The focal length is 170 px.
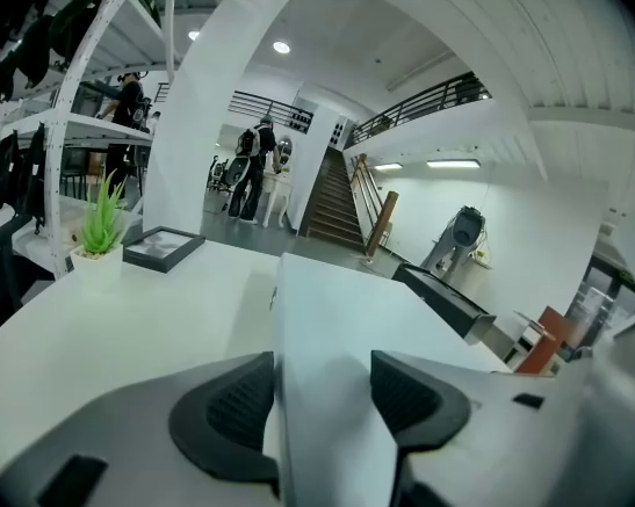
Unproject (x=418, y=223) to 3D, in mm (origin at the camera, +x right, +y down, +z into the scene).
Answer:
(2376, -746, 3776)

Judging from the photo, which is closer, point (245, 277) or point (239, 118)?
point (245, 277)

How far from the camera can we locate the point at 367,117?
6058mm

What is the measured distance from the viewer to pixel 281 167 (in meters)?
2.71

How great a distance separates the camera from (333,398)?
0.255ft

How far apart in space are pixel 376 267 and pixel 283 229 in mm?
1723

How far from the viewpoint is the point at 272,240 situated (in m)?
2.37

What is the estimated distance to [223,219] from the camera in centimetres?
256.1

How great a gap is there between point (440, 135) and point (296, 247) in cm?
321.9

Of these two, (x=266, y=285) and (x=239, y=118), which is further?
(x=239, y=118)

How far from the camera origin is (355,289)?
7.12 inches

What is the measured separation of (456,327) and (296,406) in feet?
1.16

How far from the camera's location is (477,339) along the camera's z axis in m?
0.29

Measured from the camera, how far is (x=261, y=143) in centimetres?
223.5

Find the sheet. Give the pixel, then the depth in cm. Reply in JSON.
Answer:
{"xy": [325, 341], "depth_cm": 10.9}

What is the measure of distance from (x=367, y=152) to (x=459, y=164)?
269.3 cm

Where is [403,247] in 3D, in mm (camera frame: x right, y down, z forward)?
(2127, -166, 4073)

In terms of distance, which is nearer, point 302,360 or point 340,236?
point 302,360
